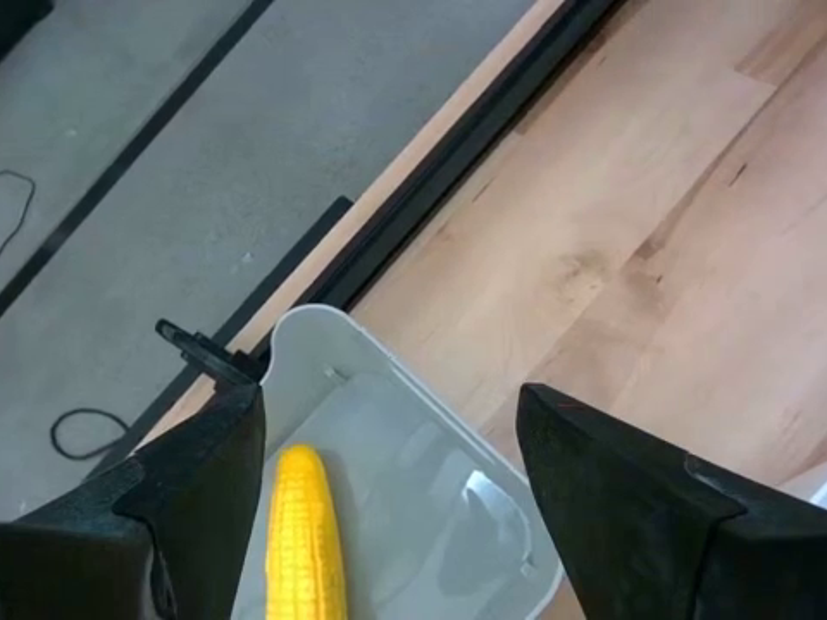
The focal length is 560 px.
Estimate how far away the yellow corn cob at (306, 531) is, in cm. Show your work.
Actual span ~ 3.3 cm
Opposite edges: (267, 531), (340, 531)
Span in the image = 340 - 267 = 73 px
Depth = focal length * actual span / span in the image = 560 * 3.3 / 73 = 25.3 cm
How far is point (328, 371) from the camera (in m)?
0.280
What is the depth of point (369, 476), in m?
0.279
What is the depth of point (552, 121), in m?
0.314
